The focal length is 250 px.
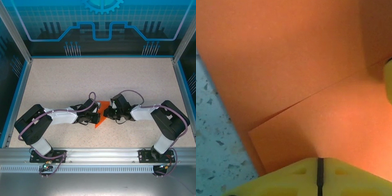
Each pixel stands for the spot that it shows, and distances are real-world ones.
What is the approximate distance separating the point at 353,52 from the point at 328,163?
1.70 inches

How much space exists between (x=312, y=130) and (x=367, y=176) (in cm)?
2.8

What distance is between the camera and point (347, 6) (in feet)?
0.302

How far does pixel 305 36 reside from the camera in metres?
0.090

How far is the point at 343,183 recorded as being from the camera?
7.0 centimetres

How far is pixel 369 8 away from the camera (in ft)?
0.309

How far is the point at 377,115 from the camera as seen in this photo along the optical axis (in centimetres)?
10.1

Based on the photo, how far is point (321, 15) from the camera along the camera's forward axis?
0.295 ft

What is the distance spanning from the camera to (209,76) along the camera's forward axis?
8.4 centimetres

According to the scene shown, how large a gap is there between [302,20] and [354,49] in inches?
0.93

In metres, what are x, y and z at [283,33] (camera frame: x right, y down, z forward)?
(-0.004, -0.023, 0.088)

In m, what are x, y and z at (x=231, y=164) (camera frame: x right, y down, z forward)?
(-0.021, 0.023, 0.089)

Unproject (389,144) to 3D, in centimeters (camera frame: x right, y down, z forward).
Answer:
(4.1, 2.0, 10.4)

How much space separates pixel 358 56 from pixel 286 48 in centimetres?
2.9

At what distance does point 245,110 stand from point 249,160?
0.059 ft

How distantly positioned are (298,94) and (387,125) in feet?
0.137

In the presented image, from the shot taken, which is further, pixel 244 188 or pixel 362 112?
pixel 362 112

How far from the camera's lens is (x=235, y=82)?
8.6 centimetres

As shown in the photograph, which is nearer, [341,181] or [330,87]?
[341,181]

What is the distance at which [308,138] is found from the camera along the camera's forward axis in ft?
0.309
